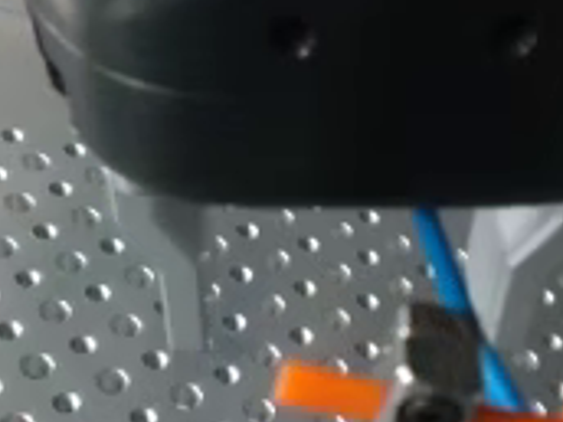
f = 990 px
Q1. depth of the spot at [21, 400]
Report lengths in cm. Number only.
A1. 24.9

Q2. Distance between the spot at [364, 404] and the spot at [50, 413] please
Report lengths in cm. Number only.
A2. 19.6

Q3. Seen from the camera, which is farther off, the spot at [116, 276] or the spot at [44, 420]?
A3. spot at [116, 276]

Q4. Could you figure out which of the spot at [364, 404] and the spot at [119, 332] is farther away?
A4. spot at [119, 332]

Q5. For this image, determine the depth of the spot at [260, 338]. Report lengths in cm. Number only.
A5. 28.3

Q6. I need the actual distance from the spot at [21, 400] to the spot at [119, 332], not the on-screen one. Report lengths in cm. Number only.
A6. 3.8

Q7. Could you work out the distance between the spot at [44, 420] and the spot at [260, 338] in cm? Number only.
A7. 6.7

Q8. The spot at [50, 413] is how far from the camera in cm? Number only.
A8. 24.9

